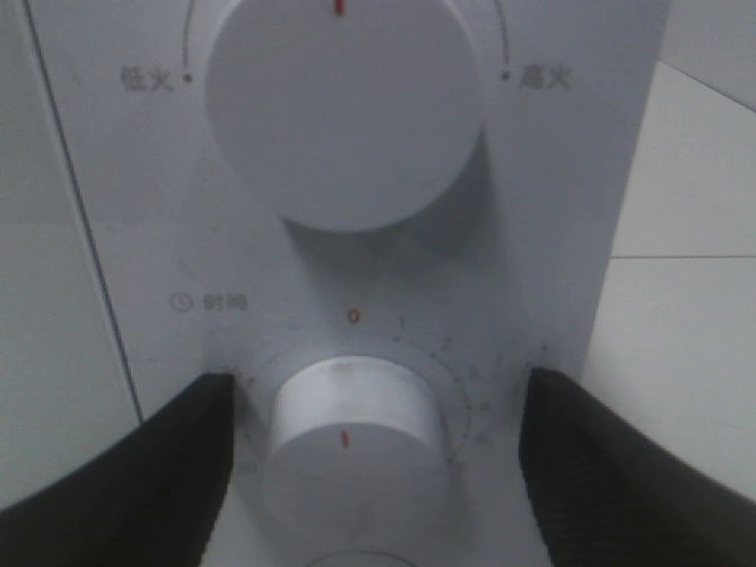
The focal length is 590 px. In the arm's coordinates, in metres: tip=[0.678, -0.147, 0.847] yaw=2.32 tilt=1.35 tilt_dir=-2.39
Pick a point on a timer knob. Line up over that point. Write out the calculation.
Timer knob: pixel (347, 444)
Going straight down, the gripper lands at: (379, 413)
Gap right in the image ~ -0.007 m
Gap up in the image ~ -0.013 m
Image right, in the arm's axes = (cos(yaw), sin(yaw)) = (cos(2.32), sin(2.32)) = (-0.681, 0.732)
Image up, in the arm's axes = (-sin(yaw), cos(yaw)) = (-0.732, -0.681)
Move = gap right * image right + gap up * image up = -0.007 * (-0.681, 0.732) + (-0.013) * (-0.732, -0.681) = (0.014, 0.004) m
New position = tip + move = (0.678, -0.147) + (0.014, 0.004) = (0.692, -0.143) m
Length of the move = sqrt(0.014**2 + 0.004**2) = 0.015 m
Lined up before moving (within 0.02 m)? 0.015 < 0.02, so yes
